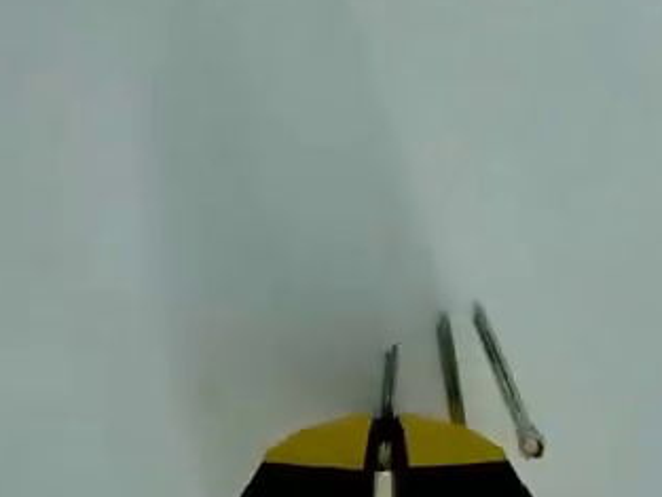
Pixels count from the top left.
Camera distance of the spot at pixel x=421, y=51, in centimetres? About 15.5cm.
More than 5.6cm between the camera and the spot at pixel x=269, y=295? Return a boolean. True
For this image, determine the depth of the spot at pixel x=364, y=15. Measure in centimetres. Close to 16.0cm.
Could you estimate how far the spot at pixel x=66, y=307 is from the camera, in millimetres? Roughly 134mm from the viewpoint.
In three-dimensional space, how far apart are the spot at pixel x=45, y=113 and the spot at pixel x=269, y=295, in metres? About 0.124m.
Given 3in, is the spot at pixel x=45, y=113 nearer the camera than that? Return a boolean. False
